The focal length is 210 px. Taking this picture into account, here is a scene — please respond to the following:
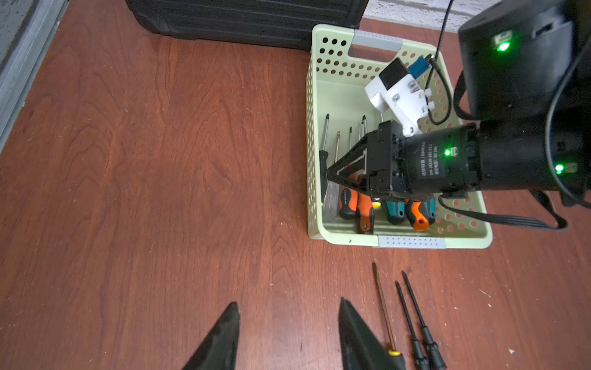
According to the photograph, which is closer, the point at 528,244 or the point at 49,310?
the point at 49,310

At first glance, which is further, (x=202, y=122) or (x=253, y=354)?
(x=202, y=122)

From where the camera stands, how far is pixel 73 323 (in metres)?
0.225

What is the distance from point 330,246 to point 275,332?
0.395 feet

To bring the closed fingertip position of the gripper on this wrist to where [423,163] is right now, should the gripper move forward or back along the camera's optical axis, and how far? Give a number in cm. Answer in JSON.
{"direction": "forward", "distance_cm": 9.3}

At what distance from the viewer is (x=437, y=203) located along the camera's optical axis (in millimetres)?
318

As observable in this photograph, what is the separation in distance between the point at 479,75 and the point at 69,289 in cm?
43.2

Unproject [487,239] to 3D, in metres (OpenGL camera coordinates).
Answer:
(0.228, -0.056, -0.241)

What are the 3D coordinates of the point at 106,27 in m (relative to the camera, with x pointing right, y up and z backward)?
(-0.320, 0.259, -0.357)

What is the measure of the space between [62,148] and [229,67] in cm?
26.5

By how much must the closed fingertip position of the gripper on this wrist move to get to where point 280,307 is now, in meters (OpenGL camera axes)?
(-0.015, -0.089, -0.164)

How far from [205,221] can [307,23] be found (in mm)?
345

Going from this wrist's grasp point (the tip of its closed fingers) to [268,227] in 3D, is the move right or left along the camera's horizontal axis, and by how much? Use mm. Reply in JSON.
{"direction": "left", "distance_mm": 33}

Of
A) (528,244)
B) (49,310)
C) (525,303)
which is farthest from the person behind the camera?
(528,244)

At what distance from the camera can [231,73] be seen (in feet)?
1.193

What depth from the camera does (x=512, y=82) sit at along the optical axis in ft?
0.433

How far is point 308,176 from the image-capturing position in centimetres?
30.2

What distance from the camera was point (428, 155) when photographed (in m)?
0.187

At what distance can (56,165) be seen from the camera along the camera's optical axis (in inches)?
10.80

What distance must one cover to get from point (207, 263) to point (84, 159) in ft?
0.713

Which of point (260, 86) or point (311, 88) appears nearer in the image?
point (311, 88)

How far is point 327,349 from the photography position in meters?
0.252

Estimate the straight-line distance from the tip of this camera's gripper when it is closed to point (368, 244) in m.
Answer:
0.146

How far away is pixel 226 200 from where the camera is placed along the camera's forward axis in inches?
11.50

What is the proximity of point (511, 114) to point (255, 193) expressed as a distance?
0.866 feet

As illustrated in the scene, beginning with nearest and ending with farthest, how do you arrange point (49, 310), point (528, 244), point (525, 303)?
point (49, 310)
point (525, 303)
point (528, 244)

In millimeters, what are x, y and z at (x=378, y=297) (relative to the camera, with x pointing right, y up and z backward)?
(116, -138, -280)
